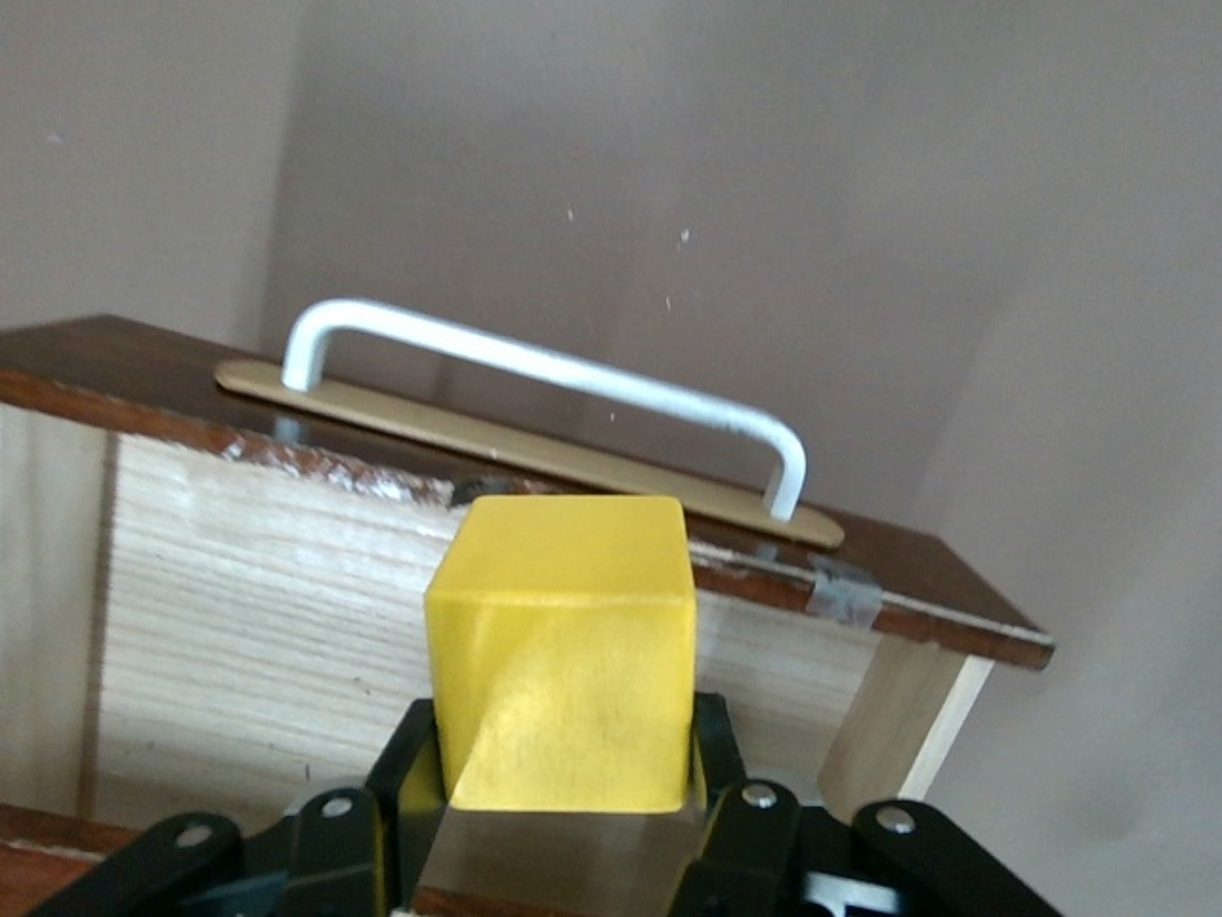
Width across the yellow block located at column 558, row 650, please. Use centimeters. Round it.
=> 5
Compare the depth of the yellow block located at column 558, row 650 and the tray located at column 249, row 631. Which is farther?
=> tray
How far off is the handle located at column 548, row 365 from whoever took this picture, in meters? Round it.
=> 0.23
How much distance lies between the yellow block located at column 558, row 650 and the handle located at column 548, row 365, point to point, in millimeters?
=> 113
